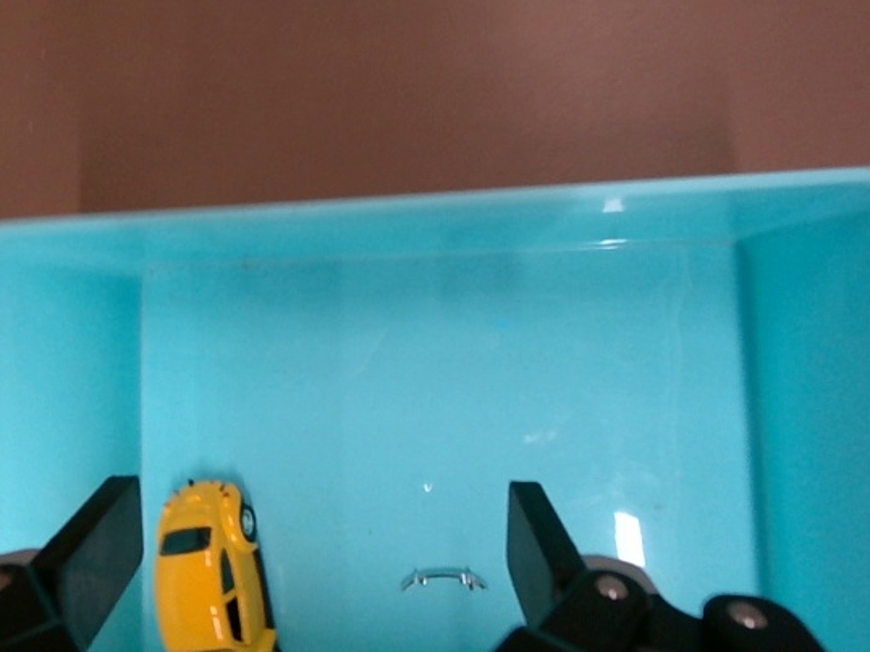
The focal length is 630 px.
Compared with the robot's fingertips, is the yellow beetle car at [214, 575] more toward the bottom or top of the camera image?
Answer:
Bottom.
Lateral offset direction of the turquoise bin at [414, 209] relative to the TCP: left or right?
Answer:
Right.
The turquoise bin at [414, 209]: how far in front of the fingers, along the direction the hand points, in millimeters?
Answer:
77 mm.
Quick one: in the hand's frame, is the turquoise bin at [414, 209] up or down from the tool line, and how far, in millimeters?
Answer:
Up by 72 mm.
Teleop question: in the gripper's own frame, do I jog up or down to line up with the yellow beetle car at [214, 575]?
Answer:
Down.
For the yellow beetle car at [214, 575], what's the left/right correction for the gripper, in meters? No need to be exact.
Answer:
Left by 0.06 m.
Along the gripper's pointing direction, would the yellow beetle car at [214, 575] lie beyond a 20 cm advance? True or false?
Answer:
False.
